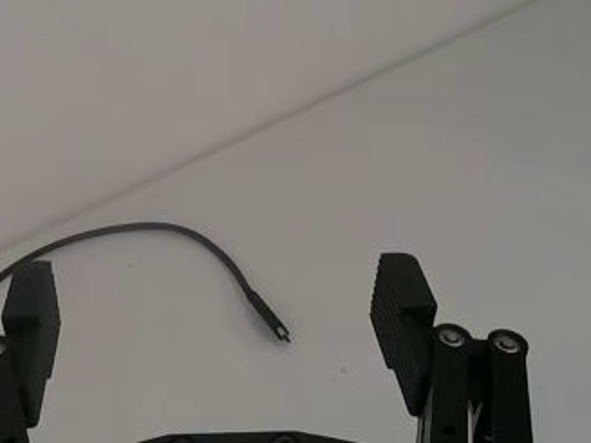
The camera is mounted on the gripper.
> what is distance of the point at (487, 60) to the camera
~71.9cm
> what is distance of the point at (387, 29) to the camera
~71.0cm
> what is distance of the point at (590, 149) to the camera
~54.0cm
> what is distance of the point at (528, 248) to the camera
~44.9cm
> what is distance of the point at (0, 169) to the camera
~48.3cm
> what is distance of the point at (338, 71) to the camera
~68.2cm
